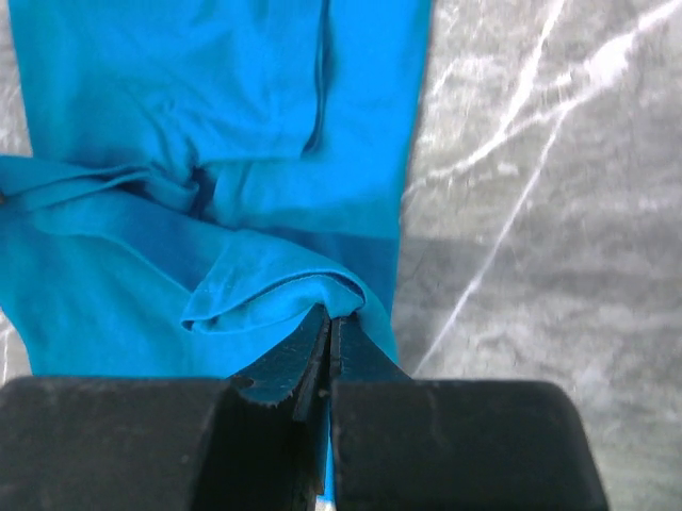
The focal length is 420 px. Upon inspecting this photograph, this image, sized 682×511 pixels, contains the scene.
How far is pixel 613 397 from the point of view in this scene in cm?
19.7

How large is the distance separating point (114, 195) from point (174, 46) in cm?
7.7

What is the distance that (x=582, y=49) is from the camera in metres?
0.164

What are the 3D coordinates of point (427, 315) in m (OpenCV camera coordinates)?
(0.039, 0.031, 0.211)

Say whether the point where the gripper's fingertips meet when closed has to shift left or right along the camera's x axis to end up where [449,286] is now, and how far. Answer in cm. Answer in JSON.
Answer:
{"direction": "right", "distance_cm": 5.4}

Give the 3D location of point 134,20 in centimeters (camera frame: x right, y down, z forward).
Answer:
(-9.9, -10.7, 19.1)

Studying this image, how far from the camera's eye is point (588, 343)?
193 mm

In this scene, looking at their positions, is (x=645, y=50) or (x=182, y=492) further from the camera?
(x=645, y=50)

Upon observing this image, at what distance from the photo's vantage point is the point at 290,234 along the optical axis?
206mm

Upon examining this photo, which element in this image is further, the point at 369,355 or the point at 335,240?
the point at 335,240

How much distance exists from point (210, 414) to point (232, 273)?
14.4 cm

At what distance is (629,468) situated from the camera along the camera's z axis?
0.204m

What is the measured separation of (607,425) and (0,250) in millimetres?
326

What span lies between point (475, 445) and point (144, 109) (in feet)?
0.731

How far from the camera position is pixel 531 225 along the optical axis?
187 mm

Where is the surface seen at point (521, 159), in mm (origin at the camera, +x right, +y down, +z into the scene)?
(74, -41, 180)

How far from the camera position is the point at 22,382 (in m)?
0.034

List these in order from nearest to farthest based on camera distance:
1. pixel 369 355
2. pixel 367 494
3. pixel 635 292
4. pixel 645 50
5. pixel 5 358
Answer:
pixel 367 494
pixel 369 355
pixel 645 50
pixel 635 292
pixel 5 358

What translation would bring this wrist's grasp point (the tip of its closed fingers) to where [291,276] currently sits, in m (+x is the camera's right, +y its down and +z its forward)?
(-0.016, -0.010, 0.002)

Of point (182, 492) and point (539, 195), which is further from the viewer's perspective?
point (539, 195)

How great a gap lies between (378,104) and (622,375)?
0.168 metres

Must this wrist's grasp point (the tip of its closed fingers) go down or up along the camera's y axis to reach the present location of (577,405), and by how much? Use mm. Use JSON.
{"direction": "down", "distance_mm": 56}

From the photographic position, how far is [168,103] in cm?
20.1

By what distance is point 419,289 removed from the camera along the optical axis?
0.208m

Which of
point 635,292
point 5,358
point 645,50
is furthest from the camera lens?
point 5,358

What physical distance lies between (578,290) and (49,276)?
0.274 meters

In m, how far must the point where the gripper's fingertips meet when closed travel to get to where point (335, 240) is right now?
0.059
